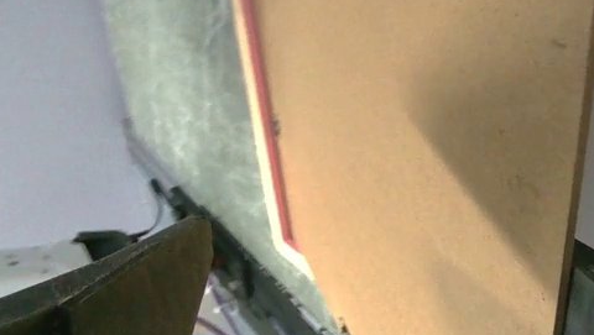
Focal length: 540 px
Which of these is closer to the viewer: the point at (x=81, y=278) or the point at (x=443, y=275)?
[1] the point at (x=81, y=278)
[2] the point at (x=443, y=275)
[1]
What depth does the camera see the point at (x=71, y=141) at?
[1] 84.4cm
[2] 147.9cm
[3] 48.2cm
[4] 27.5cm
[1]
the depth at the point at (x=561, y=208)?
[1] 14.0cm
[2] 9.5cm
[2]
